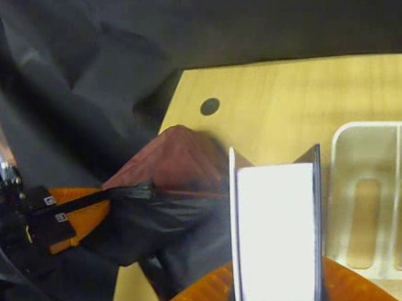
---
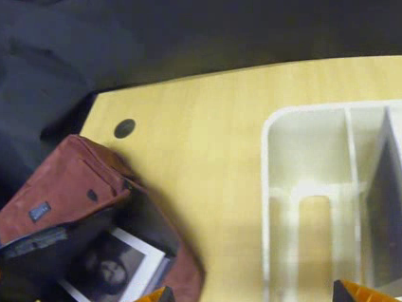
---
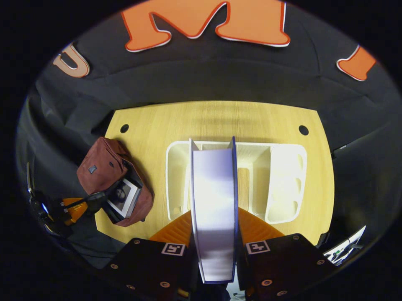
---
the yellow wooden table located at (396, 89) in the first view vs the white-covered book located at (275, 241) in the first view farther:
The yellow wooden table.
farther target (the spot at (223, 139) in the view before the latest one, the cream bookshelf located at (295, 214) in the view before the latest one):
The spot at (223, 139) in the view before the latest one.
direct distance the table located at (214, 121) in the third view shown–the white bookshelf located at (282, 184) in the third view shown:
37.6 cm.
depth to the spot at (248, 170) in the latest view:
45.0 cm.
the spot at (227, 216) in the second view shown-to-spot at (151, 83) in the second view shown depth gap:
22.3 cm.
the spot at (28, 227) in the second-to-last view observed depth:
47.8 cm.
